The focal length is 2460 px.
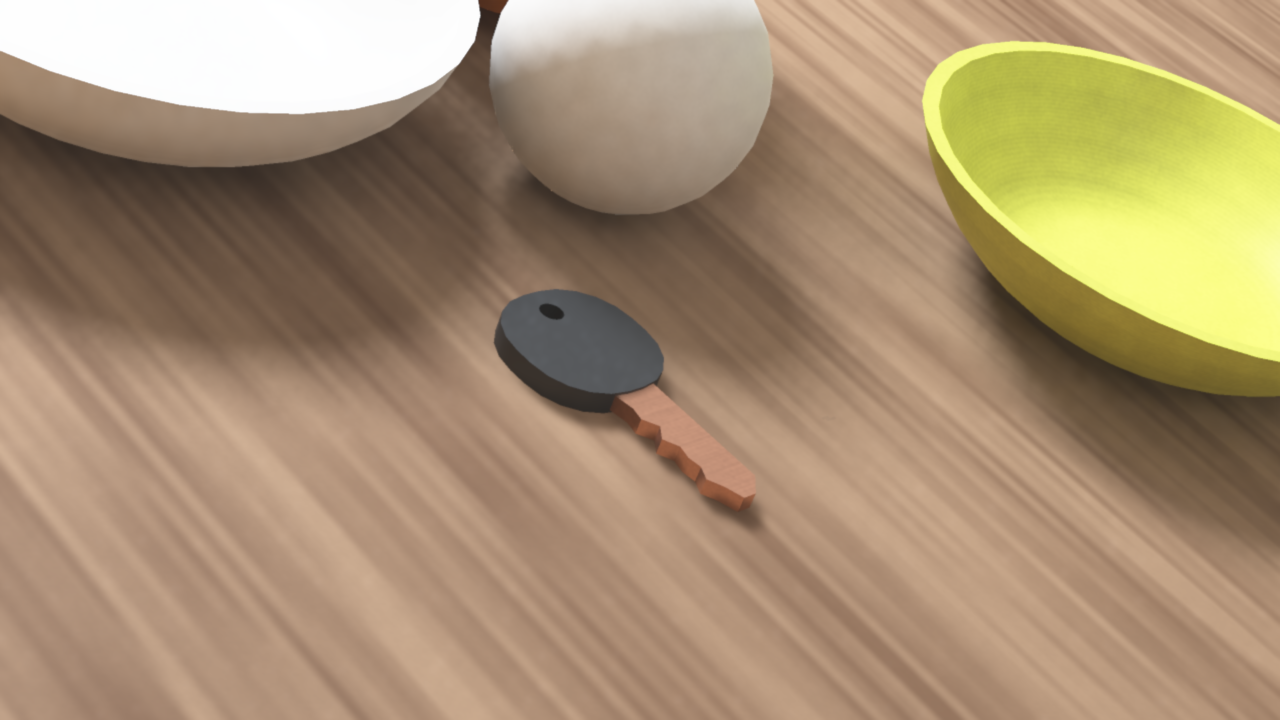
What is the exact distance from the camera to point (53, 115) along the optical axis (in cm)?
34.7

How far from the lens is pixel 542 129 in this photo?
0.386 m

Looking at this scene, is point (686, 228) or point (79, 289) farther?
point (686, 228)

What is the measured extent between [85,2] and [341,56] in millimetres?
42

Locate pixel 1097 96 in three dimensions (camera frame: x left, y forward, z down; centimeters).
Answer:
(-8.7, 46.6, -5.0)

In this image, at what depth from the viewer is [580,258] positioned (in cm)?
39.5

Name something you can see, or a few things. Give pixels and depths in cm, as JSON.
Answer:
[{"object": "bowl", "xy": [1118, 207], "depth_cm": 46.2}]

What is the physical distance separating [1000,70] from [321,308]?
0.503ft

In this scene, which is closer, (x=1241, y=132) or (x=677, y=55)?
(x=677, y=55)

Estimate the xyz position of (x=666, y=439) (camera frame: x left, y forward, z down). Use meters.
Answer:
(-0.004, 0.356, 0.012)

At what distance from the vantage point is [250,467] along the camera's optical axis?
0.326m

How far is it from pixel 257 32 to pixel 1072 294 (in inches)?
5.56

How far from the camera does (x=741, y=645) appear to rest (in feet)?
1.082

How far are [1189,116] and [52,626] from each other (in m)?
0.261

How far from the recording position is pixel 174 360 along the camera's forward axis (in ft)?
1.113

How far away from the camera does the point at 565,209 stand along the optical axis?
0.406m

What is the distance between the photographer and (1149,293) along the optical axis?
1.443 feet
